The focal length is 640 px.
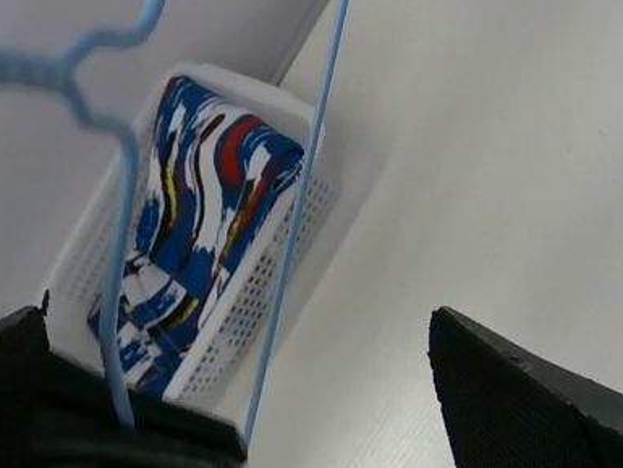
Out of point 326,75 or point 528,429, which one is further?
point 326,75

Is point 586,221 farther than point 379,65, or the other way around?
point 379,65

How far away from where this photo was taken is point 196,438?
0.16 metres

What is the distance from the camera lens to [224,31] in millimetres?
732

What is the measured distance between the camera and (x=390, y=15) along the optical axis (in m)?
0.67

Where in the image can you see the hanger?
(128, 169)

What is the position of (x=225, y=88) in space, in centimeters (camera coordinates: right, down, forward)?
(-8.6, -14.5, 62.5)

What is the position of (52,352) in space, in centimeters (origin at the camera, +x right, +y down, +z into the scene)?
(-6.3, 2.9, 15.0)

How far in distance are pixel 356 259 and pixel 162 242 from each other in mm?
216

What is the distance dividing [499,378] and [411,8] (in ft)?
1.99

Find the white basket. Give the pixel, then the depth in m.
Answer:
[240,310], 0.571 m

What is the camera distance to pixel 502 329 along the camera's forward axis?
0.51 metres

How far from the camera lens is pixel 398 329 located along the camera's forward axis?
0.55 metres

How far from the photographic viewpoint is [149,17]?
2.115 feet

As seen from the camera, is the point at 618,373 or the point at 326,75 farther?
the point at 326,75

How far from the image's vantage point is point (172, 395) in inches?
20.75

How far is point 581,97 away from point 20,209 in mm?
543

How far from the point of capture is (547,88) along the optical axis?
55.4 centimetres

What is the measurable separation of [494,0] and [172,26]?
33.2 centimetres
